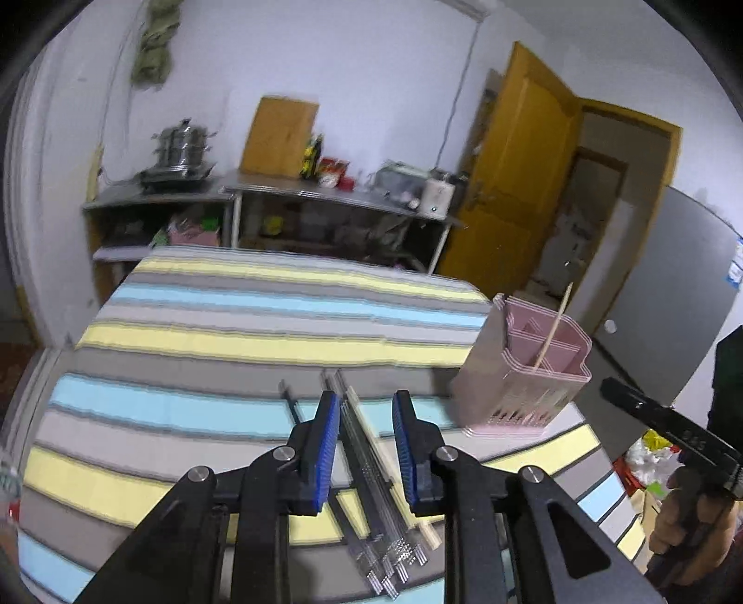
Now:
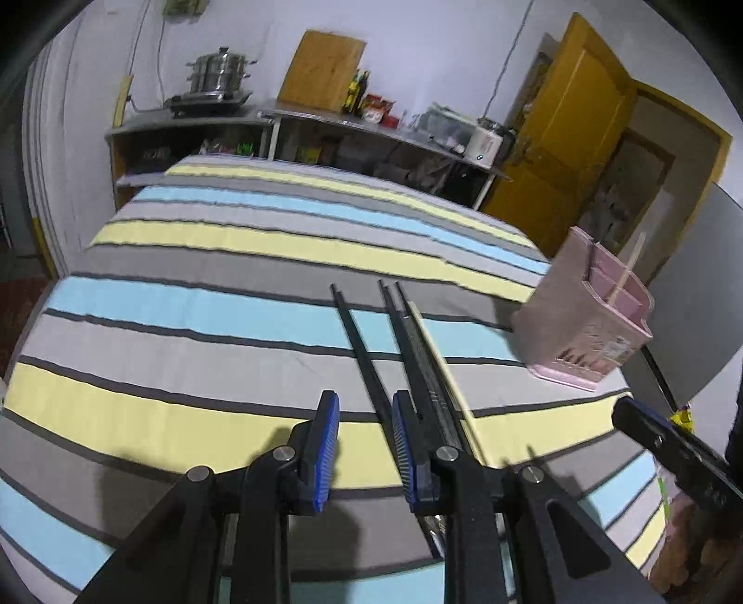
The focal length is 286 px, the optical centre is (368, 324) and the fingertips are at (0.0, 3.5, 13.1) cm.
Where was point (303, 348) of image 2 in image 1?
[261, 440]
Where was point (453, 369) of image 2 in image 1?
[386, 444]
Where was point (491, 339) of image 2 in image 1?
[426, 410]
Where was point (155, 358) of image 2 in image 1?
[149, 448]
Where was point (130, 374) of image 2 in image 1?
[130, 459]
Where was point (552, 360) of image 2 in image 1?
[486, 420]
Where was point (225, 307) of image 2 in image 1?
[197, 406]
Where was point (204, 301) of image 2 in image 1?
[180, 402]
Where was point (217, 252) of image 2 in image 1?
[186, 355]
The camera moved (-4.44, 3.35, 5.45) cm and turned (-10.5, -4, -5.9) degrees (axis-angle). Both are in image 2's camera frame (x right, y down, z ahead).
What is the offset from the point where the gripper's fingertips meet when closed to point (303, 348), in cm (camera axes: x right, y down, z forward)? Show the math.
Same point in image 1: (261, 440)
Lens distortion: too large to triangulate
Depth by eye ≈ 20.8 cm
Right of the camera = (x − centre x) × depth / focal length = (303 − 368) × 20.8 / 286 = -4.7 cm
Down from the camera = (y − centre y) × depth / focal length = (348 − 324) × 20.8 / 286 = 1.7 cm
Offset = (right, down, depth) − fingertips = (-4.7, 1.7, 20.8) − (0.0, 3.5, 13.1) = (-4.7, -1.8, 7.7) cm
Between the fingers? no
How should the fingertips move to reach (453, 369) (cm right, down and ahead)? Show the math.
Same point in image 1: (386, 444)
Lens distortion: small
Without the rotation = (386, 444) rotated by (10.5, 4, 5.9) degrees = (395, 389)
Disparity in x = 395 − 453 = -58 px
Pixels from centre = 395 − 368 = 27 px
Depth = (focal length × move right − pixels from centre × move ahead) / disparity = (286 × (-4.44) − 27 × 5.45) / (-58) = (-1269.84 − 147.15) / (-58) = -1416.99 / (-58) = 24.4 cm
Right of the camera ≈ 7.6 cm
Down from the camera ≈ 4.0 cm
Offset = (right, down, depth) − fingertips = (7.6, 4.0, 24.4) − (0.0, 3.5, 13.1) = (7.6, 0.5, 11.3) cm
Between the fingers? no
